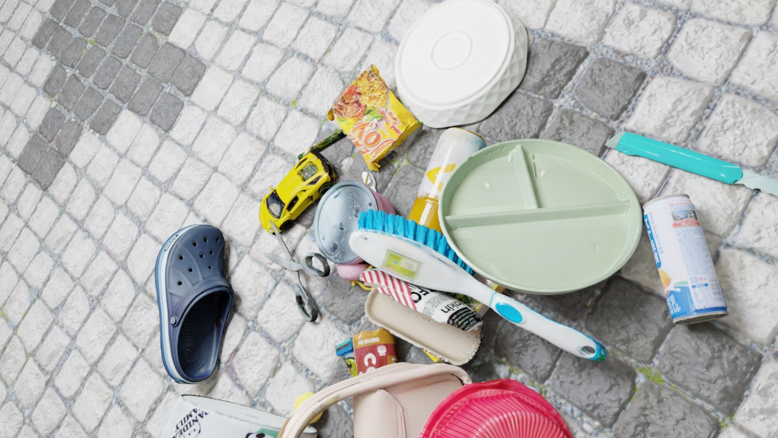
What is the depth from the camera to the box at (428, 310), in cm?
68.0
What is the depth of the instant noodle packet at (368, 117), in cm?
83.4
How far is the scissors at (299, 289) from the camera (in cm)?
83.0
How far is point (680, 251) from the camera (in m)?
0.577
